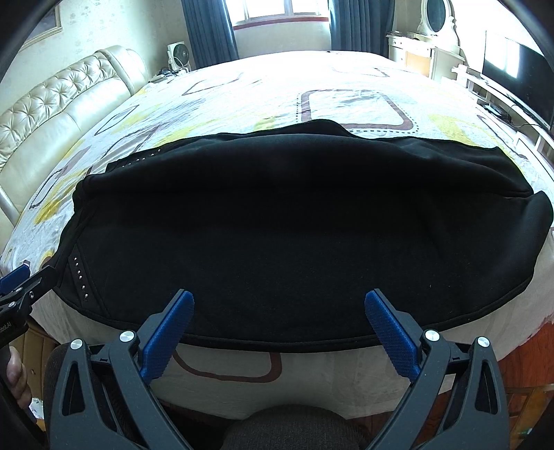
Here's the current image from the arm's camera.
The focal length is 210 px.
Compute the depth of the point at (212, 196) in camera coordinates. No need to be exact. Approx. 0.20 metres
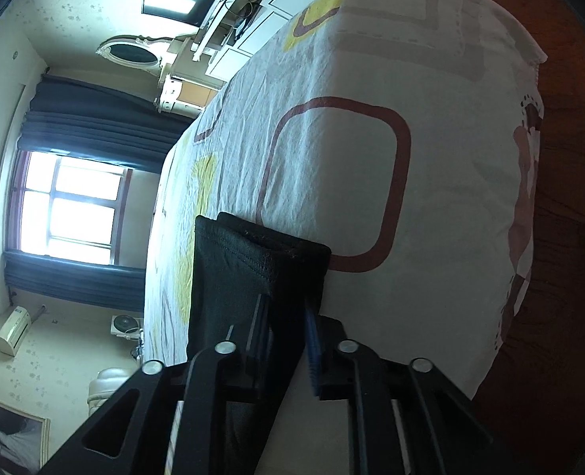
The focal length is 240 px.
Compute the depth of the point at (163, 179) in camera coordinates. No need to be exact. Approx. 1.11 metres
